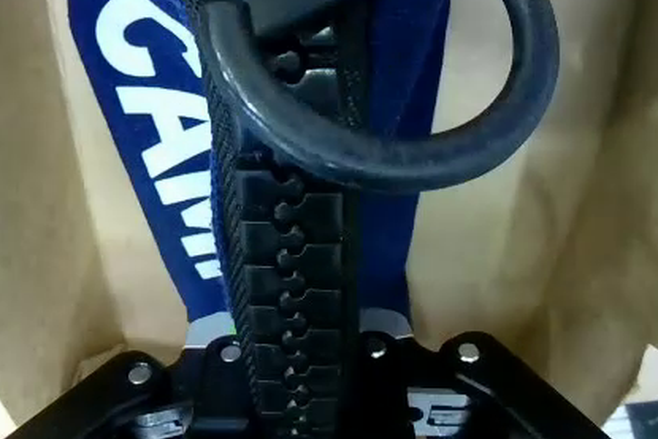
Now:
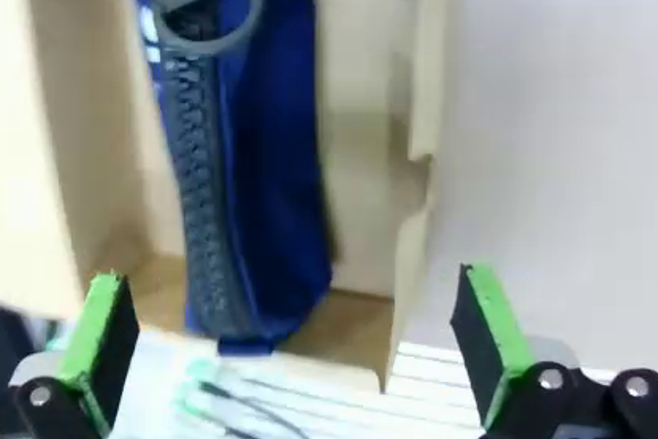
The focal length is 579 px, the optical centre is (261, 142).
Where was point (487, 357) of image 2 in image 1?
on the gripper
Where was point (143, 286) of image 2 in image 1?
hidden
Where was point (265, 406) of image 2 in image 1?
hidden
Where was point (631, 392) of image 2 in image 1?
on the gripper
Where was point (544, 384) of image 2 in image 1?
on the gripper
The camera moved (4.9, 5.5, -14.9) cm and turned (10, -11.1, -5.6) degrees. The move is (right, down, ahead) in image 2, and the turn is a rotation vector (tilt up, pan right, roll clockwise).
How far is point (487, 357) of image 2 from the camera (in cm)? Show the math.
Same point in image 1: it moves with the camera, so can't triangulate
Depth by eye ≈ 10.8 cm
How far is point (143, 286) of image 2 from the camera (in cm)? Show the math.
Same point in image 1: hidden, so can't triangulate
Depth by eye ≈ 35.4 cm
